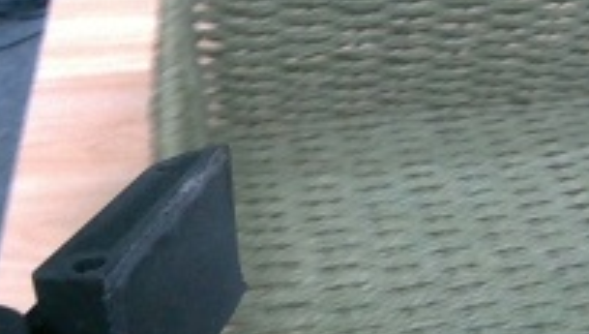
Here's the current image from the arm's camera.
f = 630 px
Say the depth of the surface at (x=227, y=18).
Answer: 293 mm
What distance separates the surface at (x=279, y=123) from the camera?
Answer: 341 mm
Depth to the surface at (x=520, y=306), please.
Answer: 265 mm
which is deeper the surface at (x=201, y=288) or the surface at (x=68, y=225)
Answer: the surface at (x=68, y=225)
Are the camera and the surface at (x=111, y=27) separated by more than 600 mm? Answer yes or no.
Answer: no
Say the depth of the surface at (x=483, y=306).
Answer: 266 mm
